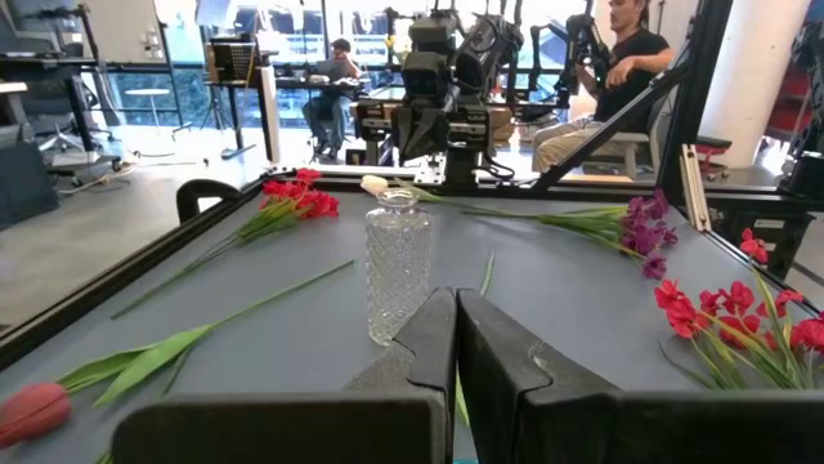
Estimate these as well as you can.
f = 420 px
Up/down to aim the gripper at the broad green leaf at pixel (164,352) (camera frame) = Down
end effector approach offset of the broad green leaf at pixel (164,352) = 0.188 m
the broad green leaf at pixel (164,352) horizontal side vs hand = Left
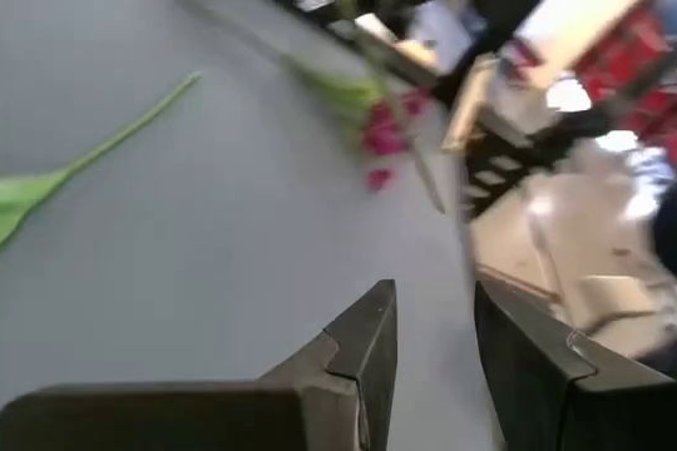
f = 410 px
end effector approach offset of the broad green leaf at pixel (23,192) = 0.118 m
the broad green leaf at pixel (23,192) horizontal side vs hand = Left
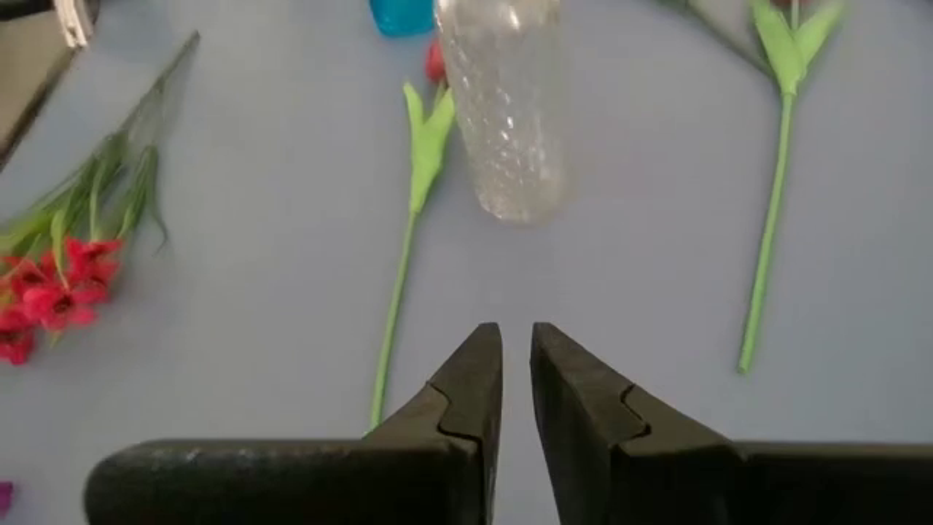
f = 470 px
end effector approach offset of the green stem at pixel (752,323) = 0.094 m
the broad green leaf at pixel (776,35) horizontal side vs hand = Right
